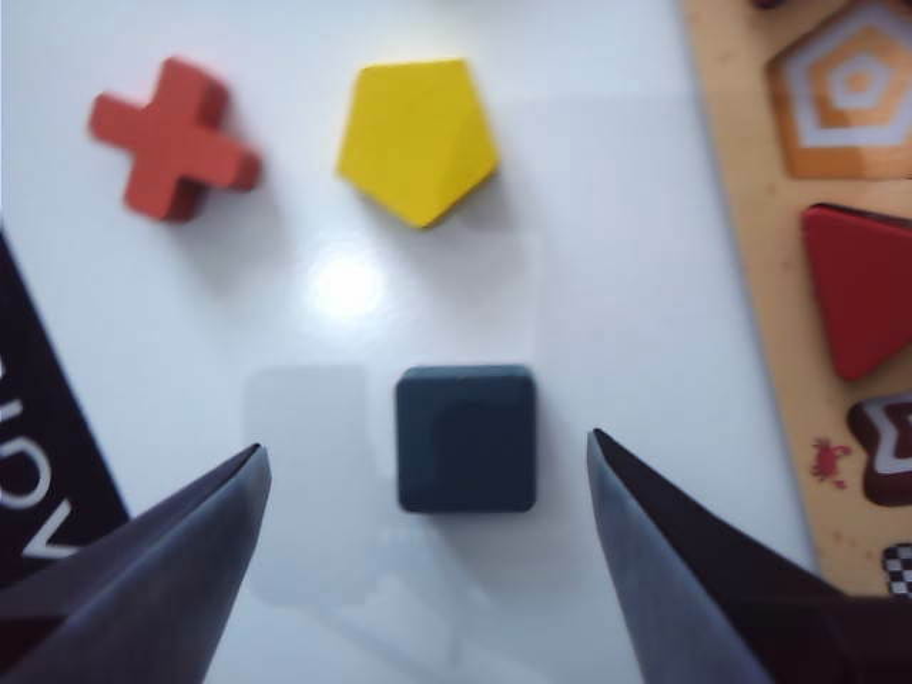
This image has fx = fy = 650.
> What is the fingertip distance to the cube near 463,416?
1.5 centimeters
